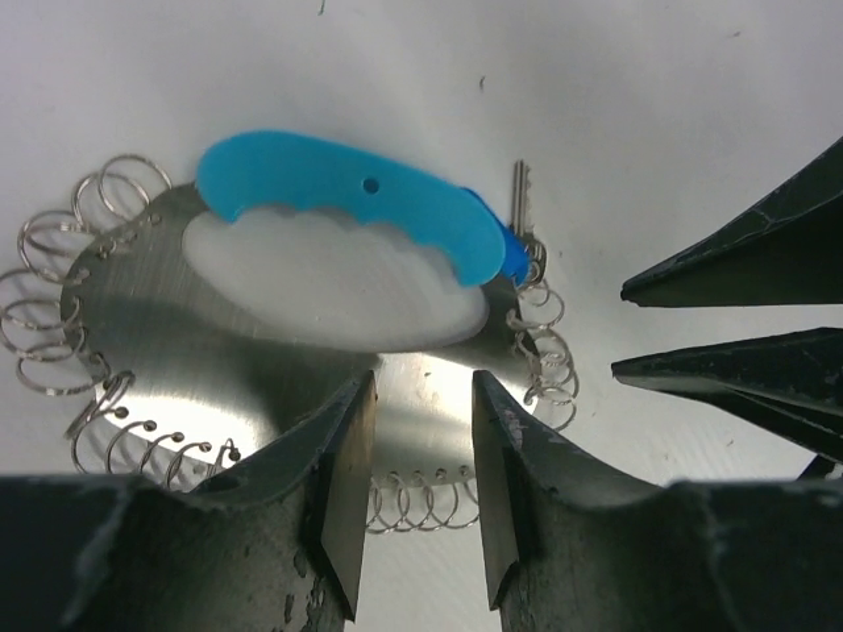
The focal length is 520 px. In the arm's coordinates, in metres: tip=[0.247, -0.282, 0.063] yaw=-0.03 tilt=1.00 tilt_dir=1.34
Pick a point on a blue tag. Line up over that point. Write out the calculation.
Blue tag: pixel (514, 257)
Where the gripper would land: (384, 376)
Offset right in the image ~ 0.052 m
Offset up in the image ~ 0.048 m
Image right, in the arm's axes = (cos(yaw), sin(yaw)) = (cos(-0.03), sin(-0.03)) = (1.000, -0.030)
Image up, in the arm's axes = (-sin(yaw), cos(yaw)) = (0.030, 1.000)
Move = offset right * image right + offset up * image up = 0.052 * (1.000, -0.030) + 0.048 * (0.030, 1.000) = (0.053, 0.046) m
Target = tip + move = (0.247, -0.282) + (0.053, 0.046) = (0.300, -0.236) m
Distance to move = sqrt(0.053**2 + 0.046**2) = 0.070 m
Lined up before the move (within 0.02 m)? 0.070 >= 0.02, so no
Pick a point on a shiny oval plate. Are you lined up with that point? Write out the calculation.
Shiny oval plate: pixel (198, 342)
Where the gripper would land: (384, 376)
Offset right in the image ~ -0.065 m
Offset up in the image ~ 0.012 m
Image right, in the arm's axes = (cos(yaw), sin(yaw)) = (cos(-0.03), sin(-0.03)) = (1.000, -0.030)
Image up, in the arm's axes = (-sin(yaw), cos(yaw)) = (0.030, 1.000)
Move = offset right * image right + offset up * image up = -0.065 * (1.000, -0.030) + 0.012 * (0.030, 1.000) = (-0.065, 0.014) m
Target = tip + move = (0.247, -0.282) + (-0.065, 0.014) = (0.182, -0.268) m
Distance to move = sqrt((-0.065)**2 + 0.014**2) = 0.066 m
Lined up (within 0.02 m)? 0.066 >= 0.02, so no
